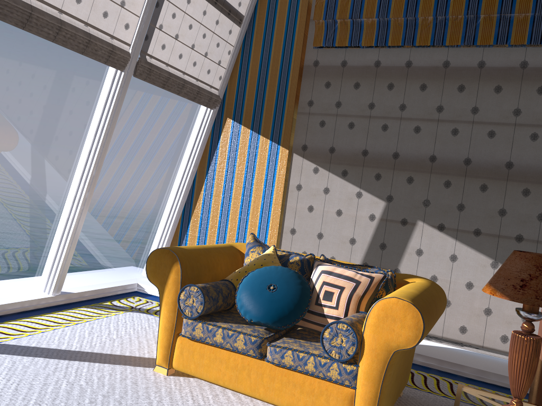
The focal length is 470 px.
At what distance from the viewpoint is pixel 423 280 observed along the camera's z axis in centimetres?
316

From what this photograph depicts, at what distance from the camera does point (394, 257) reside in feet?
15.0

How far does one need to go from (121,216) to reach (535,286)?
28617 millimetres

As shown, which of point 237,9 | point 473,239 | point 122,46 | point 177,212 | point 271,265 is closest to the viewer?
point 271,265

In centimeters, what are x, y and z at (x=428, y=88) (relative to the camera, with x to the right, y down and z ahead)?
(142, -115, 450)

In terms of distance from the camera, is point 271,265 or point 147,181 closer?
point 271,265

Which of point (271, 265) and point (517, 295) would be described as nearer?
point (517, 295)

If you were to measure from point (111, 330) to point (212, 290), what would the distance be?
1.28 meters

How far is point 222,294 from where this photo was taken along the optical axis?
3.09 metres

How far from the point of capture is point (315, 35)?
4.93 meters

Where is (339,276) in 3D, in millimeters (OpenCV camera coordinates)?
(370, 440, 2998)

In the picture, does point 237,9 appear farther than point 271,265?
Yes

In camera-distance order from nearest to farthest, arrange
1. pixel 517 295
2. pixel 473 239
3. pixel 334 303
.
1. pixel 517 295
2. pixel 334 303
3. pixel 473 239

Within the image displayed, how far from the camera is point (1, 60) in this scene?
2314 cm

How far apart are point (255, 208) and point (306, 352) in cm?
270

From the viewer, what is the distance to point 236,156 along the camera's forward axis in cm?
530

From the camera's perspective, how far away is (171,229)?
5.53 metres

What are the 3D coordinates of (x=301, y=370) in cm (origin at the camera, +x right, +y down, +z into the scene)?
(11, 91, 264)

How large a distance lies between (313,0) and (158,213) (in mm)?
26401

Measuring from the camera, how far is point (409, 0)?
445 cm

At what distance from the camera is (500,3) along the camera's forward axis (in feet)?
13.5

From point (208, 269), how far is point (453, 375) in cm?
223

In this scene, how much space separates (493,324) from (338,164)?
2091 millimetres
